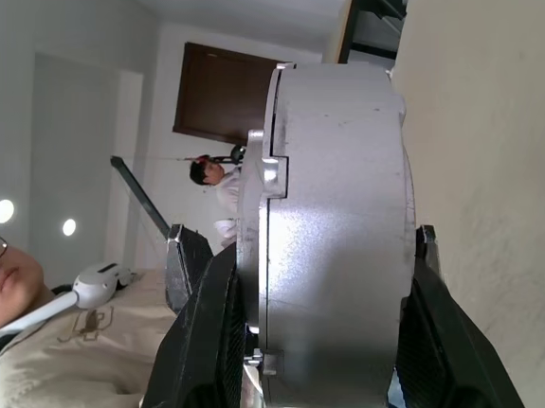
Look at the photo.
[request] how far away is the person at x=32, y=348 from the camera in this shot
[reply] Approximately 0.598m.
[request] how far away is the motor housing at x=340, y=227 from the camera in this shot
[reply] Approximately 0.069m.
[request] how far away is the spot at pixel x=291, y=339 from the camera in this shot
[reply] Approximately 0.073m.
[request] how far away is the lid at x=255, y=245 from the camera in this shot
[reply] Approximately 0.078m.
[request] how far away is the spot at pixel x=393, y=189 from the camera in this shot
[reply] Approximately 0.071m.
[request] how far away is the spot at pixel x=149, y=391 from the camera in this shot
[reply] Approximately 0.062m.
